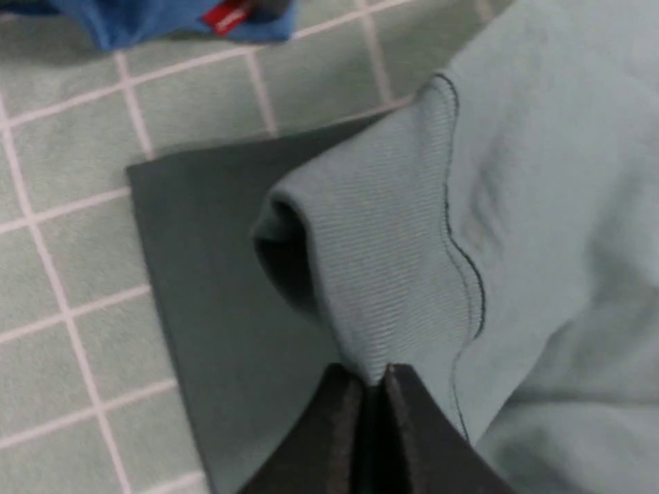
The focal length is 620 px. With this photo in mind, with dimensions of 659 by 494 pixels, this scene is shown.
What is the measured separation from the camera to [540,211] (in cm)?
22.6

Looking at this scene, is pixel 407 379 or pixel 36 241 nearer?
pixel 407 379

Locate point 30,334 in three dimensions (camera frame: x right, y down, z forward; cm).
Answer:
(-11.1, 3.3, 23.7)

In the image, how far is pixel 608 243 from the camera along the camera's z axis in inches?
9.34

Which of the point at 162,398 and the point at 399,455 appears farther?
the point at 162,398

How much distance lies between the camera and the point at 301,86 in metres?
0.24

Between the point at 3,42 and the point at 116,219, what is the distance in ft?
0.25

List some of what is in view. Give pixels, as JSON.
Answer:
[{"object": "ribbed cuff", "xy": [381, 260]}]

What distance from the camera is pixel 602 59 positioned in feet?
0.76

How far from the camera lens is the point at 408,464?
0.264 ft

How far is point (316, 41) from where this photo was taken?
0.24 metres

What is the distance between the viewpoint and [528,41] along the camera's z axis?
22.3cm

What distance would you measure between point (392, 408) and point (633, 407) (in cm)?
19.7

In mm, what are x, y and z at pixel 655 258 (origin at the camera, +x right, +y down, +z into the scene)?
(131, 5, 244)

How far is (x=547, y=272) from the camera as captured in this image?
0.760 feet

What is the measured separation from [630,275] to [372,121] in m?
0.12

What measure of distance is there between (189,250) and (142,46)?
0.259 feet

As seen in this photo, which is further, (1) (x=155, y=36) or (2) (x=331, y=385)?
(1) (x=155, y=36)
